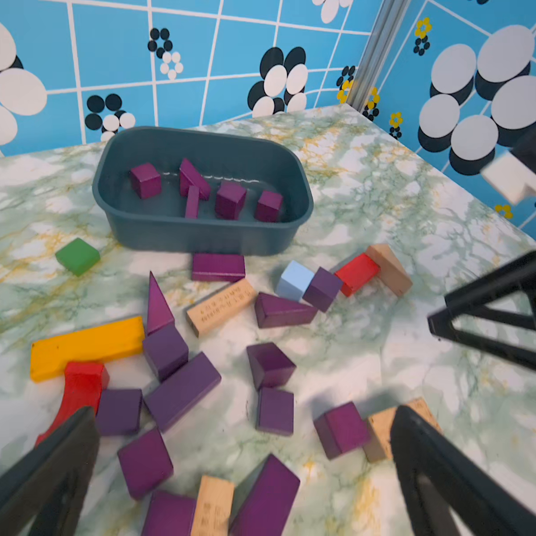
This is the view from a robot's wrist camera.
**Question:** Which direction and how far sideways to align the fingertips with the small purple brick near column 144, row 458? Use a full sentence.
**Answer:** The lateral move that lines the hand up with the small purple brick near column 144, row 458 is 6.5cm left.

**Question:** Which direction and how far sideways to align the fingertips with the purple bar near column 213, row 266? Use a full sentence.
**Answer:** The lateral move that lines the hand up with the purple bar near column 213, row 266 is 2.8cm left.

**Question:** What is the projected distance from the fingertips to the small purple brick near column 144, row 458 along the approach direction? Use a full sentence.
**Answer:** The axial distance from the jaws to the small purple brick near column 144, row 458 is 6.2cm.

**Question:** How far is it, along the gripper's heading, from the fingertips to the purple bar near column 213, row 266? Use a full sentence.
**Answer:** Depth-wise, along the approach, the purple bar near column 213, row 266 lies in front of the fingers by 23.3cm.

